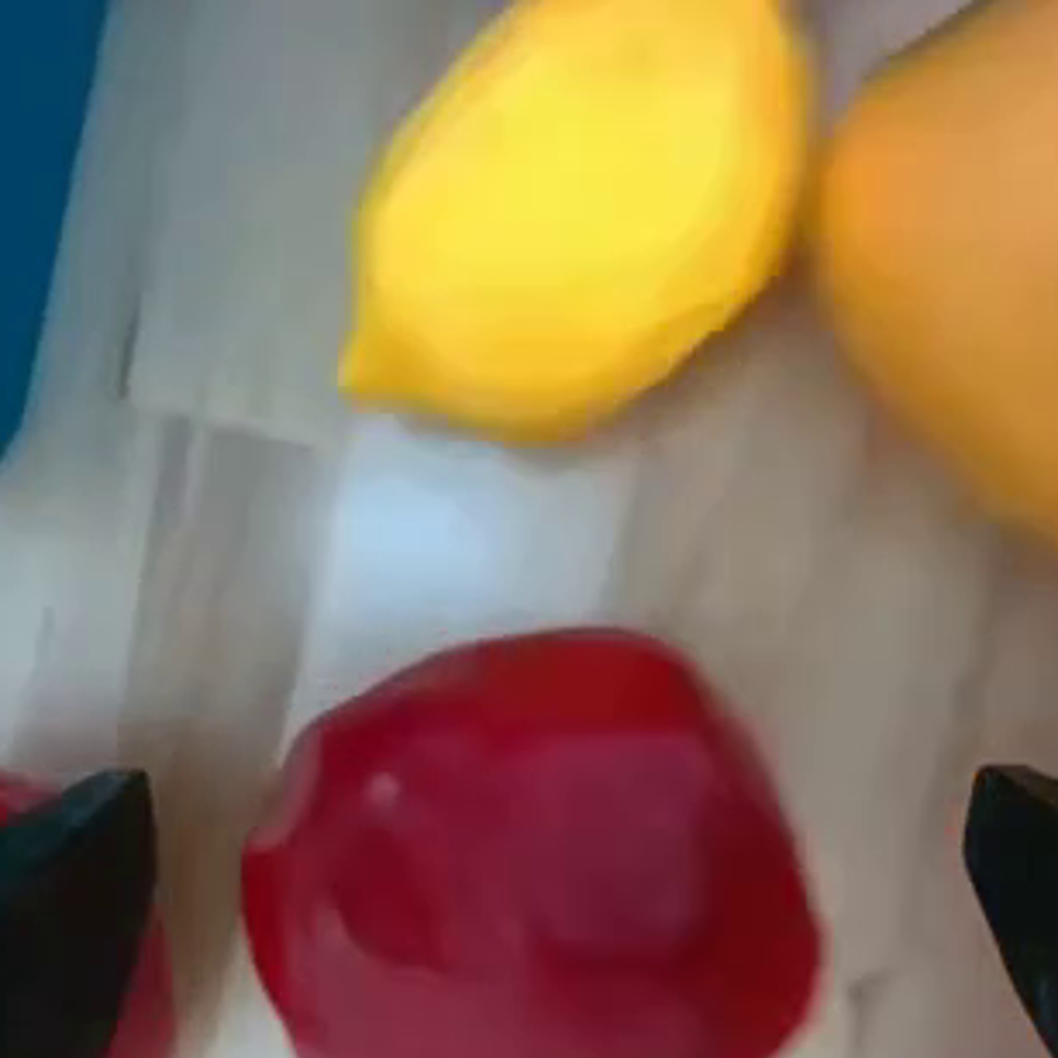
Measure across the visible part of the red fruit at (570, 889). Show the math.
Physical size: about 6.0 cm
Opposite edges: (292, 1029), (769, 790)
Size in pixels = sqrt((769 - 292)^2 + (1029 - 790)^2) = 534 px
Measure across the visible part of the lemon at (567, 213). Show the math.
Physical size: about 5.0 cm
Opposite edges: (366, 193), (788, 235)
Size in pixels = sqrt((788 - 366)^2 + (235 - 193)^2) = 424 px
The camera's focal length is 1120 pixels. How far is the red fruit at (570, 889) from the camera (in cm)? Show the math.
Depth = focal length * physical size / size in pixels = 1120 * 6.0 / 534 = 12.6 cm
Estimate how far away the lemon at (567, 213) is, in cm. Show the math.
Depth = focal length * physical size / size in pixels = 1120 * 5.0 / 424 = 13.2 cm
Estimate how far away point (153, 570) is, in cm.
18.0
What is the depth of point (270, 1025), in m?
0.18
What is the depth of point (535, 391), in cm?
13.5
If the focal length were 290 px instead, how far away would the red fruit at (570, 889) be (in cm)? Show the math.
Depth = focal length * physical size / size in pixels = 290 * 6.0 / 534 = 3.3 cm
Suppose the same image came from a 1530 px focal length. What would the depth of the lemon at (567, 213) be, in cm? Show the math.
Depth = focal length * physical size / size in pixels = 1530 * 5.0 / 424 = 18.0 cm
